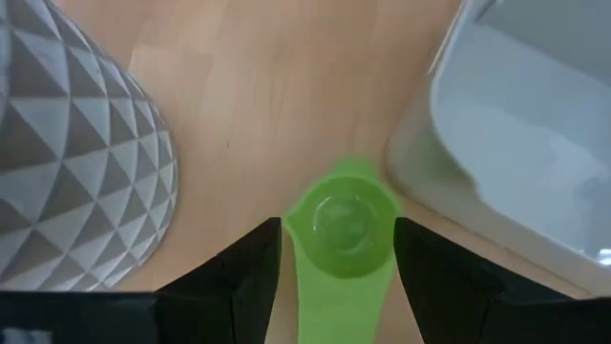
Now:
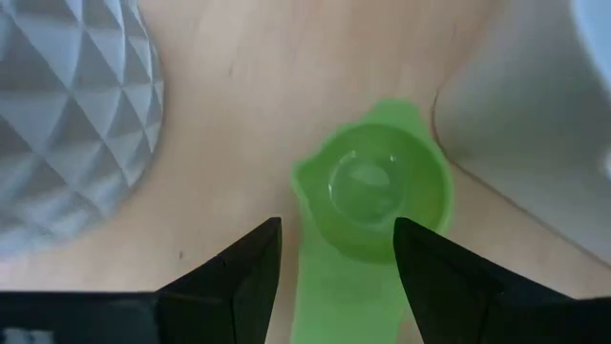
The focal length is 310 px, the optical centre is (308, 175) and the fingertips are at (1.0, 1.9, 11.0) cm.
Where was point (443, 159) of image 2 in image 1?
[396, 195]
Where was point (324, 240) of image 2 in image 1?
[316, 267]
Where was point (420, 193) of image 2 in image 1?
[381, 223]
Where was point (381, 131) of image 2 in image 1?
[346, 180]
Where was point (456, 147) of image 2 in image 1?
[404, 186]
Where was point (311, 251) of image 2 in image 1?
[307, 277]
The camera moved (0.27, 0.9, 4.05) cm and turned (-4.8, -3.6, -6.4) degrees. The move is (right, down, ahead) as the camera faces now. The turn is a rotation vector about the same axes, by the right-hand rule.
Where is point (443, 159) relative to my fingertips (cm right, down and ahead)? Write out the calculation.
Same point in image 1: (396, 195)
Lens distortion: small
Without the rotation = (396, 195) rotated by (4.8, 3.6, 6.4) degrees = (416, 180)
Disparity in x = 416 - 443 = -27 px
Pixels from centre = 416 - 308 = 108 px
Depth = (focal length · move right - pixels from centre · move ahead) / disparity = (310 · 0.27 - 108 · 4.05) / (-27) = (83.7 - 437.4) / (-27) = -353.7 / (-27) = 13.1 cm
Right of the camera = (x - centre x) · depth / focal length = (443 - 308) · 13.1 / 310 = 5.7 cm
Down from the camera = (y - centre y) · depth / focal length = (159 - 175) · 13.1 / 310 = -0.7 cm
From the fingertips = (right, down, depth) - fingertips = (5.7, -0.7, 13.1) - (1.0, 1.9, 11.0) = (4.7, -2.6, 2.1) cm
Between the fingers? no
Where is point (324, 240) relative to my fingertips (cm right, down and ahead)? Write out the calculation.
Same point in image 1: (316, 267)
Lens distortion: small
Without the rotation = (316, 267) rotated by (4.8, 3.6, 6.4) degrees = (326, 241)
Disparity in x = 326 - 324 = 2 px, too small to triangulate
Depth ≈ 12.7 cm
Right of the camera = (x - centre x) · depth / focal length = (324 - 308) · 12.7 / 310 = 0.7 cm
Down from the camera = (y - centre y) · depth / focal length = (240 - 175) · 12.7 / 310 = 2.7 cm
From the fingertips = (right, down, depth) - fingertips = (0.7, 2.7, 12.7) - (1.0, 1.9, 11.0) = (-0.3, 0.8, 1.7) cm
Between the fingers? maybe
